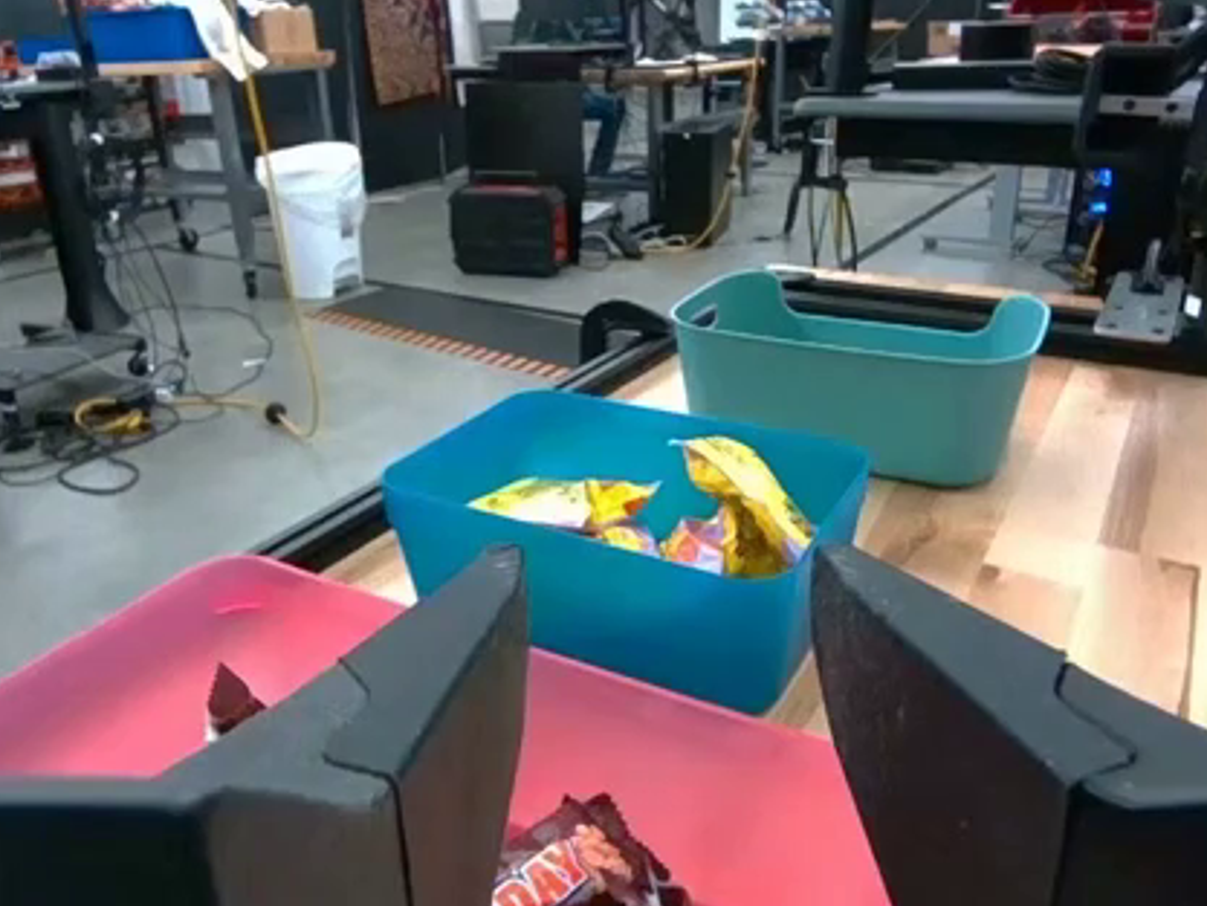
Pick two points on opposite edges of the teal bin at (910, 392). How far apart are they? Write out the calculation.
True size ≈ 17.8 cm
Opposite edges: (685, 364), (1020, 394)
Size in the image = √((1020 − 685)² + (394 − 364)²) = 336 px
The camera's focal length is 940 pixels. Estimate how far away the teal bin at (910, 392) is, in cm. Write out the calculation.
Depth = focal length × true size ÷ size in the image = 940 × 17.8 ÷ 336 = 49.8 cm
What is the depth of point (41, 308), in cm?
373.7
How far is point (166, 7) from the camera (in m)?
3.215
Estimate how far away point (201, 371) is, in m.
3.272
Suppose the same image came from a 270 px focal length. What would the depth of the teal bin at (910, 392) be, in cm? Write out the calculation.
Depth = focal length × true size ÷ size in the image = 270 × 17.8 ÷ 336 = 14.3 cm
